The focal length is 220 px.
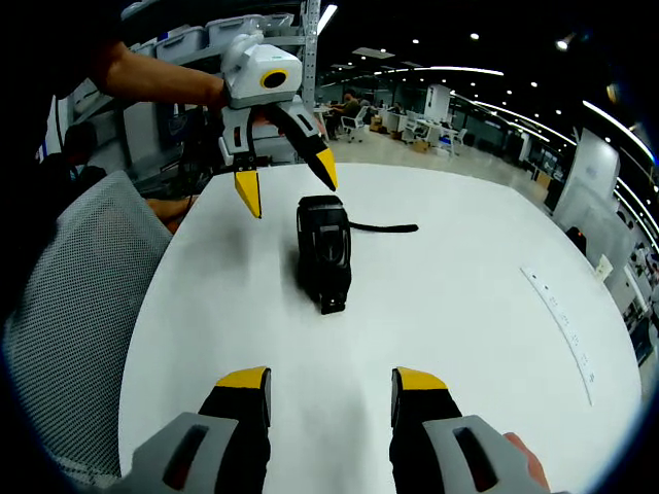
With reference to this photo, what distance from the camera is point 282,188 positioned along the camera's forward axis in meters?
0.42

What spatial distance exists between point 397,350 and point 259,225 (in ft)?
0.84

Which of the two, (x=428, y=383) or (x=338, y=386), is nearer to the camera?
(x=428, y=383)

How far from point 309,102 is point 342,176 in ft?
1.88

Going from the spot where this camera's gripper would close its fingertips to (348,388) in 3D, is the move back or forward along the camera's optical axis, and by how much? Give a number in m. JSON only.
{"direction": "forward", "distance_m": 0.032}

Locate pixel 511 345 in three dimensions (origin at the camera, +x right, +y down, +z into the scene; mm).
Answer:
(213, 99, 180)

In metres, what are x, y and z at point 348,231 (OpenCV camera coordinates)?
(0.015, -0.028, 0.195)

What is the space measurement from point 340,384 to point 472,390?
128 mm

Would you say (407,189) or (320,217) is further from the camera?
(407,189)

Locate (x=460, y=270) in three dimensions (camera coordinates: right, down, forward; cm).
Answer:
(18.1, 1.1, 26.9)

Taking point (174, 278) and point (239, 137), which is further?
point (174, 278)

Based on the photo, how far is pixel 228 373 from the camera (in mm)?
156

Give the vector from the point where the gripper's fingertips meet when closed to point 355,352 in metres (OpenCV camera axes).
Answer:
(0.017, 0.018, 0.057)

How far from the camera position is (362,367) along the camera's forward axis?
0.17 meters

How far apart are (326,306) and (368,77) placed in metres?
6.08

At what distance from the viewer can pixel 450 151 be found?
3.69 meters

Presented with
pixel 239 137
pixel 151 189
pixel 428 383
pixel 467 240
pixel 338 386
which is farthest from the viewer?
pixel 151 189

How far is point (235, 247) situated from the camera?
0.28 m

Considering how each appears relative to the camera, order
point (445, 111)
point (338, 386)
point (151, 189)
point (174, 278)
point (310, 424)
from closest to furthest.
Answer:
point (310, 424), point (338, 386), point (174, 278), point (151, 189), point (445, 111)

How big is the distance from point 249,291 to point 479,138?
242.25 inches

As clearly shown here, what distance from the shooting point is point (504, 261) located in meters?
0.29

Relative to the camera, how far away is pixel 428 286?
243mm

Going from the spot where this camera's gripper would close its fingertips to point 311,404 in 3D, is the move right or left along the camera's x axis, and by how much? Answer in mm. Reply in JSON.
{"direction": "left", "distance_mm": 20}

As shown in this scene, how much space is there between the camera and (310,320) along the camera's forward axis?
20.4 centimetres

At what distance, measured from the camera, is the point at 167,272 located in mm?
234

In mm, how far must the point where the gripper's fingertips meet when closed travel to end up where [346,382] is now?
53

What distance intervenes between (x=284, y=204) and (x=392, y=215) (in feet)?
0.62
